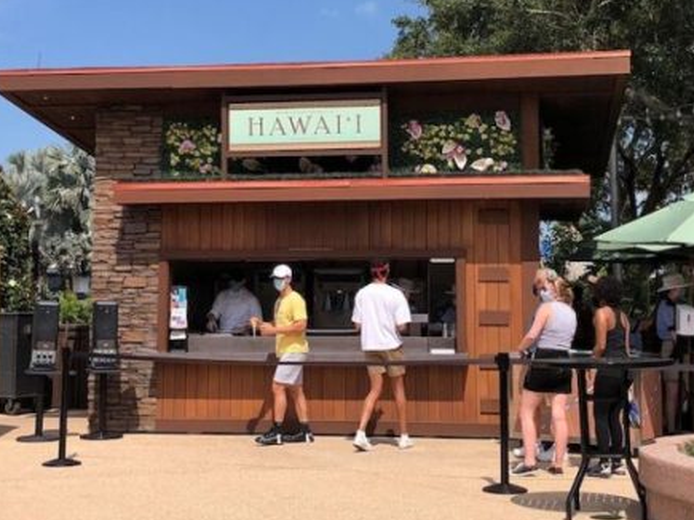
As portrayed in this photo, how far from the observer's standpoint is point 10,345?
40.1ft

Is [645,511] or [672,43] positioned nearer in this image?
[645,511]

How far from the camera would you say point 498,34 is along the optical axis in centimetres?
1998

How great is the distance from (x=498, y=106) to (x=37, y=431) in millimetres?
6127

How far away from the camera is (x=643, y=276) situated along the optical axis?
2192 centimetres

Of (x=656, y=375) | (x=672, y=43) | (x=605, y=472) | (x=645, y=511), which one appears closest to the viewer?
(x=645, y=511)

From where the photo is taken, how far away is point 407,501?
21.5ft

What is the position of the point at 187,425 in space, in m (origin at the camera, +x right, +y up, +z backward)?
(-1.77, -1.83, -10.32)

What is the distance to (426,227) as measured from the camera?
10.3 meters

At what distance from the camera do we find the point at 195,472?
7.68m

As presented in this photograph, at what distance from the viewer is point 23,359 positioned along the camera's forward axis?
1235 centimetres

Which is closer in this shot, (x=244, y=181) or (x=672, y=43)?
(x=244, y=181)

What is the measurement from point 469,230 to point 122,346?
407cm

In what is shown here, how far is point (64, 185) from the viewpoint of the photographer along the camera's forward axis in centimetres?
3165

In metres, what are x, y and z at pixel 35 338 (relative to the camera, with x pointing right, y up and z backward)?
(-3.49, -0.89, -10.37)

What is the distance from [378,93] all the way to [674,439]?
17.1ft

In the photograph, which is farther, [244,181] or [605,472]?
[244,181]

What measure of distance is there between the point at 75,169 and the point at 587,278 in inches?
711

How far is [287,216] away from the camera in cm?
1037

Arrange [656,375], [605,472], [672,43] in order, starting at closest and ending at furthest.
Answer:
[605,472] → [656,375] → [672,43]

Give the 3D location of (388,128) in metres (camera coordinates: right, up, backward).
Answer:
(0.46, 1.46, -10.47)

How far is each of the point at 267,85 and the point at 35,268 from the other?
691 inches

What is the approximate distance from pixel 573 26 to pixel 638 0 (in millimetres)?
1377
